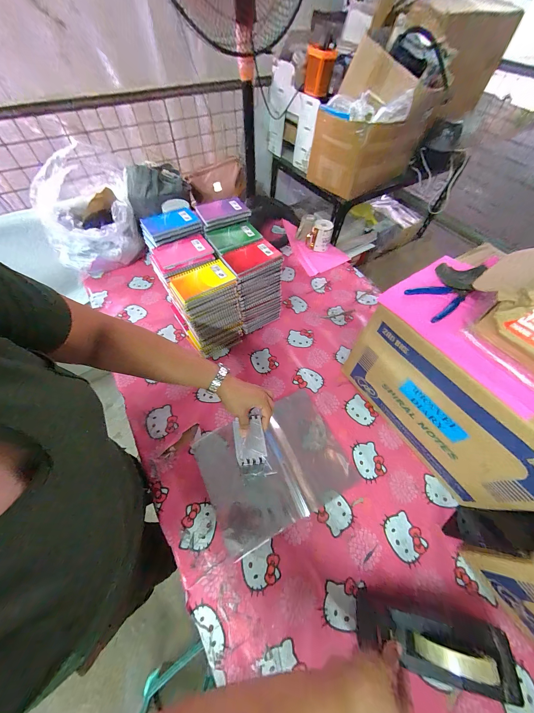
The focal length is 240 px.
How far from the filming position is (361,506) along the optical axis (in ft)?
1.750

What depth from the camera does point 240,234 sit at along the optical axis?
0.665 m

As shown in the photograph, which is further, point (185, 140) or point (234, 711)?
point (185, 140)

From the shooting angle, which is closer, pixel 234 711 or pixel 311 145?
pixel 234 711

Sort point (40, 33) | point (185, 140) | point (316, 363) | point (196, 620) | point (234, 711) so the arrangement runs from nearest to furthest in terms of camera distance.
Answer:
point (234, 711) → point (196, 620) → point (316, 363) → point (185, 140) → point (40, 33)

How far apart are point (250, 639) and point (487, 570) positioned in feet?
1.452

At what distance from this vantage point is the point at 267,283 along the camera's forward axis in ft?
2.127

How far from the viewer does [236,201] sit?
0.705 m

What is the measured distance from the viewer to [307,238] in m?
0.988

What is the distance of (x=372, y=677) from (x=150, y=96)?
1428 mm

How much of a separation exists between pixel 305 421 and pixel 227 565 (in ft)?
1.102

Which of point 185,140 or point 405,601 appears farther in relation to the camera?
point 185,140

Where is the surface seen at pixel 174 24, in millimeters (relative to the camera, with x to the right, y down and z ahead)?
(-452, -1628, 1193)

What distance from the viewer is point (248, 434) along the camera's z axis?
1.570 feet

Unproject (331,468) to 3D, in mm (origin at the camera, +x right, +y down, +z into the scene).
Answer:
(151, 262, 572)

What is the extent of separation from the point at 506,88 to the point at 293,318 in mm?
1368

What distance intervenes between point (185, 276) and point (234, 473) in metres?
0.471

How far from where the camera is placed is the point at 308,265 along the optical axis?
938mm

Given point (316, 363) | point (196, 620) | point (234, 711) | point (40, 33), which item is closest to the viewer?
point (234, 711)

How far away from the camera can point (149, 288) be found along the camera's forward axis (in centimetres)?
85.1

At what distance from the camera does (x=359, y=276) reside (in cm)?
93.3

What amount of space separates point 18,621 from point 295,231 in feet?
3.892

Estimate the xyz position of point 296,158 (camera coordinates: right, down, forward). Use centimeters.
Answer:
(12.4, -83.3, 102.3)
